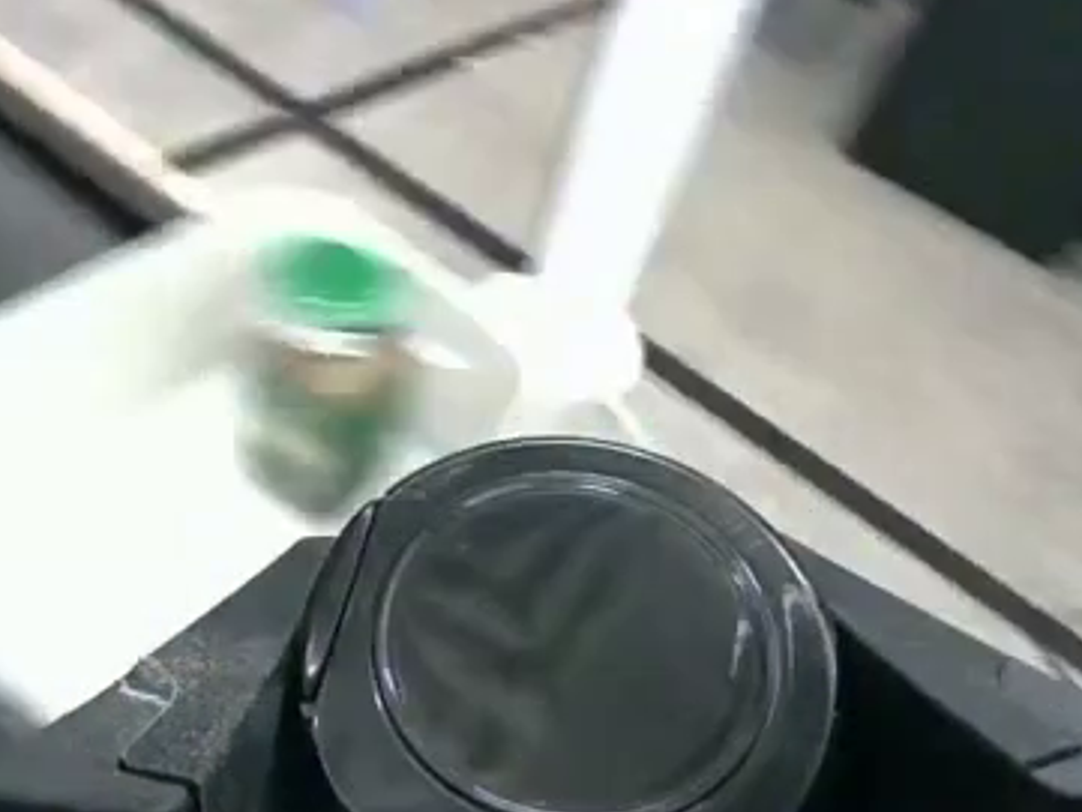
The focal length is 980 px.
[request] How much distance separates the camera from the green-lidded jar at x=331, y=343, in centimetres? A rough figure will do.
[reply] 30 cm
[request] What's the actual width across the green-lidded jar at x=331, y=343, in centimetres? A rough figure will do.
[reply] 5 cm
